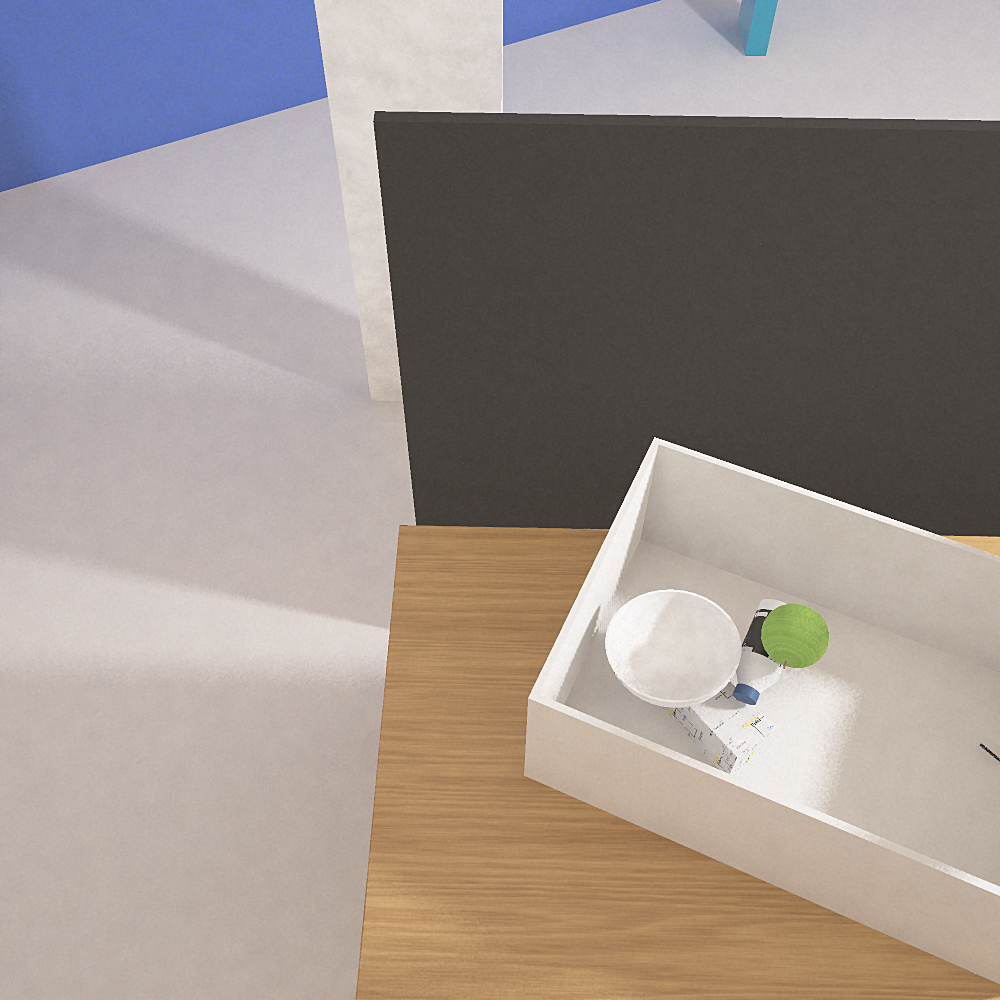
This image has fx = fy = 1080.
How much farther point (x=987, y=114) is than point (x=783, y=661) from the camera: 2.13 metres.
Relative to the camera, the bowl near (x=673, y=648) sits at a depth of 1.37 metres.
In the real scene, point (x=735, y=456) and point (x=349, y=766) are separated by 0.97 metres, point to point.
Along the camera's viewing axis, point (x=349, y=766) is 2.13 metres out.
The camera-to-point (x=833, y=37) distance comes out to 3.65 metres.
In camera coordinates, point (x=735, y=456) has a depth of 1.78 metres.
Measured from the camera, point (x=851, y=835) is 1.09 metres away.
